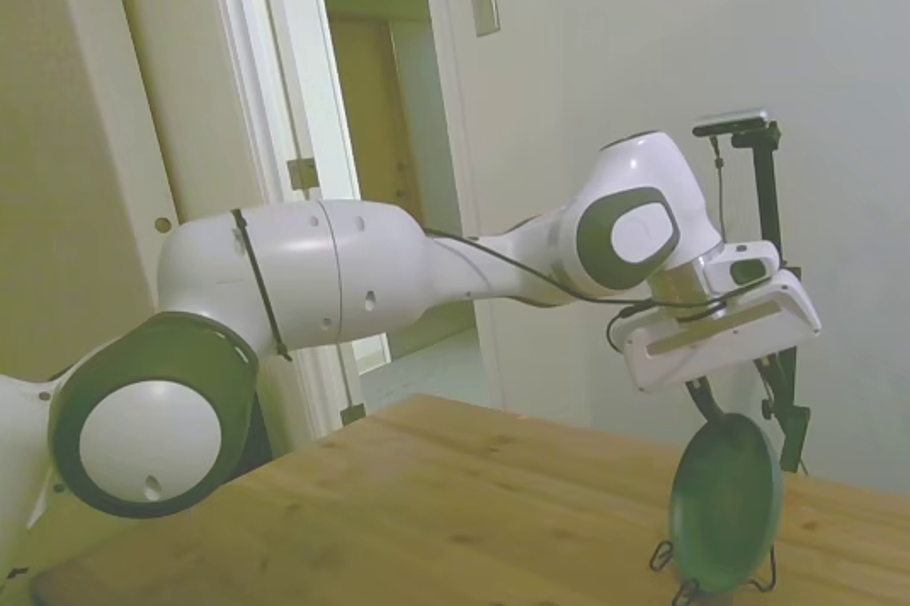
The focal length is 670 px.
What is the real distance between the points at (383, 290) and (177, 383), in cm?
15.1
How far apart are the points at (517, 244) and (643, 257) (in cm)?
14.0
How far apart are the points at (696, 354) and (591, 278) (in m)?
0.174
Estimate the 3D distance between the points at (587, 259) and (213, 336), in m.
0.307
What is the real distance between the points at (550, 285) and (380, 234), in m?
0.213
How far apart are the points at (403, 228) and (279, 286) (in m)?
0.099
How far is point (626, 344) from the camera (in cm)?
71.0
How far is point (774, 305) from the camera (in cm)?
65.1
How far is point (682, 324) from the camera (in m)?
0.679
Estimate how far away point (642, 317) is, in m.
0.709
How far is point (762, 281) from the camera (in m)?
0.637
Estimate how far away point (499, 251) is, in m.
0.665
